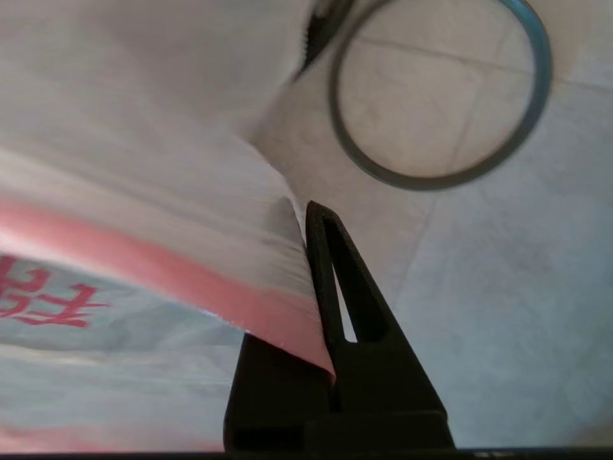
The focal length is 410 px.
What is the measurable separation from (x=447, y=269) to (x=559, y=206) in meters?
0.169

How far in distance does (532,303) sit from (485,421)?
282mm

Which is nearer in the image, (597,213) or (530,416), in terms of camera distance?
(597,213)

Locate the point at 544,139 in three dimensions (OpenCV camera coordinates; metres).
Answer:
(0.294, -0.112, 0.531)

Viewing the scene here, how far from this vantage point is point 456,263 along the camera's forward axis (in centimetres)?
63.4

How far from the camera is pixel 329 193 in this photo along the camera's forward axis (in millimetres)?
614

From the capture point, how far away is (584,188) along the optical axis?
0.551 meters

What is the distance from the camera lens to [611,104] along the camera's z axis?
501mm

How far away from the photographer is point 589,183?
548 mm

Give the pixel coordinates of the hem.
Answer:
(271,312)

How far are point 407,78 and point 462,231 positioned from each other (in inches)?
9.11

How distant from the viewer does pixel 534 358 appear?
0.694 metres

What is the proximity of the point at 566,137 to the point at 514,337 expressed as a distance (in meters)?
0.325

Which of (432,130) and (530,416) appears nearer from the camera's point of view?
(432,130)

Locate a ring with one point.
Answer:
(525, 121)

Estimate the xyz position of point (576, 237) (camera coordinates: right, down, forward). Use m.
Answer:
(0.364, 0.011, 0.584)

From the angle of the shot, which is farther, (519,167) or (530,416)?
(530,416)

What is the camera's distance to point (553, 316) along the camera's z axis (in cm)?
64.9

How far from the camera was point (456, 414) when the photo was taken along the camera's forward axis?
30.97 inches
